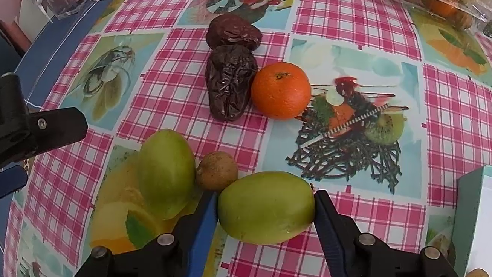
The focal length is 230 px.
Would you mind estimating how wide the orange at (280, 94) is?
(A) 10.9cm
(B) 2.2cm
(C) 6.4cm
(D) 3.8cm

D

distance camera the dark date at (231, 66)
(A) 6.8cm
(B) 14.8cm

B

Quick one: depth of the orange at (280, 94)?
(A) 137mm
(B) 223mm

A

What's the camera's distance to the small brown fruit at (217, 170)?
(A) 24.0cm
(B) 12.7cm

B

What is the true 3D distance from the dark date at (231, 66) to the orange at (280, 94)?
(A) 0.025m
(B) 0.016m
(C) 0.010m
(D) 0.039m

D

